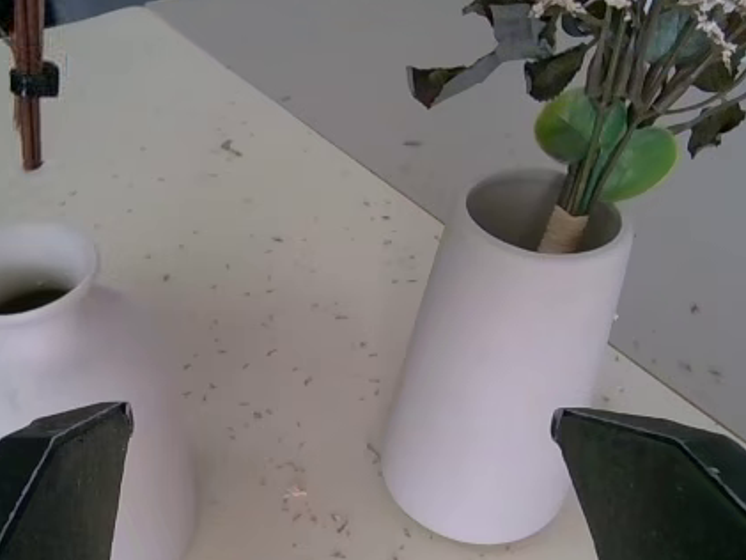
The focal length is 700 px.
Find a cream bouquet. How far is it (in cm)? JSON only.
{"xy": [647, 6], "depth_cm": 18.5}
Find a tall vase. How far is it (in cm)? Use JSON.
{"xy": [505, 358], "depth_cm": 23.2}
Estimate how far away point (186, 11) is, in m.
0.760
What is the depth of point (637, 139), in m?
0.211
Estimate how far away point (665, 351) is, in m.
0.378
